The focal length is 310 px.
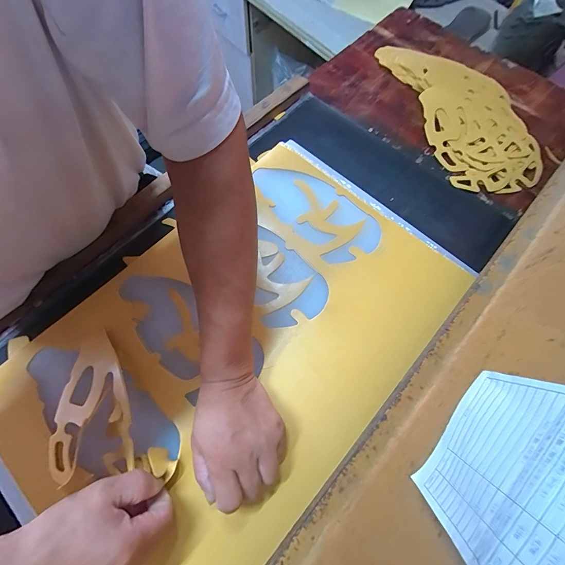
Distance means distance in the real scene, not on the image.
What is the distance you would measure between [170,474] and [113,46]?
14.82 inches

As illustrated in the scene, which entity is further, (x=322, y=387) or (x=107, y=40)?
(x=322, y=387)

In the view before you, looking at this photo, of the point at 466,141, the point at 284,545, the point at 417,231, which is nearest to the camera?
the point at 284,545

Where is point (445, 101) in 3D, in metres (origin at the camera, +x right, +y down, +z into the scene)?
(0.308, -0.342, 0.578)

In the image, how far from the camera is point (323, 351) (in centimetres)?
40.5

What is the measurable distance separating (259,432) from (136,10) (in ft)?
1.134

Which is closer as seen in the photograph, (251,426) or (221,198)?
(221,198)

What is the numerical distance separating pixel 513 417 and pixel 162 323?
377 millimetres

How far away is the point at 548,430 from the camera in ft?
0.465

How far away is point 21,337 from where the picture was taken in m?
0.425

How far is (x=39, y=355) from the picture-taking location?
0.393 metres

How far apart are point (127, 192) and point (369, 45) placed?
0.628 metres

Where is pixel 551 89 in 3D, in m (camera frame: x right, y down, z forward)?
(0.505, -0.363, 0.576)

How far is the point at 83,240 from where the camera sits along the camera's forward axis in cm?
42.3

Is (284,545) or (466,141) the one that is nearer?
(284,545)

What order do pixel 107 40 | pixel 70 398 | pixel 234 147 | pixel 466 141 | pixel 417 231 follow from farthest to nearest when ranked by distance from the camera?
1. pixel 466 141
2. pixel 417 231
3. pixel 70 398
4. pixel 234 147
5. pixel 107 40

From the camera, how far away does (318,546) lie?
27.5cm

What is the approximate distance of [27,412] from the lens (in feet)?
1.205

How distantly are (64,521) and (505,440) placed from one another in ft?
1.087

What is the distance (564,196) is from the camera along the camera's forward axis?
386 millimetres

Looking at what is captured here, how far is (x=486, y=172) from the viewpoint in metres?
0.532

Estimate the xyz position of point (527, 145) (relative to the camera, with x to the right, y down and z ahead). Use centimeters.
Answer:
(43.2, -24.1, 54.2)

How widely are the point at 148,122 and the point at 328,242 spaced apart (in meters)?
0.290
